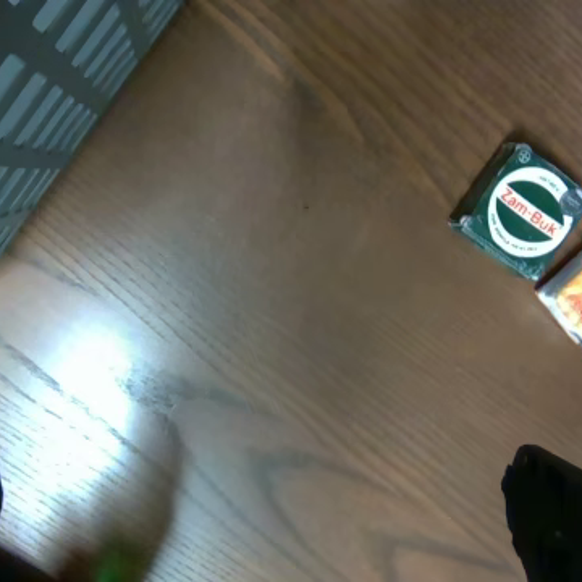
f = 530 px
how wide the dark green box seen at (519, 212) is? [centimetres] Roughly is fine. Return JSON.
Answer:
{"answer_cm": 6}
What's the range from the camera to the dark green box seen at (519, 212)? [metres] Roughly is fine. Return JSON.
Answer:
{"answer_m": 0.33}
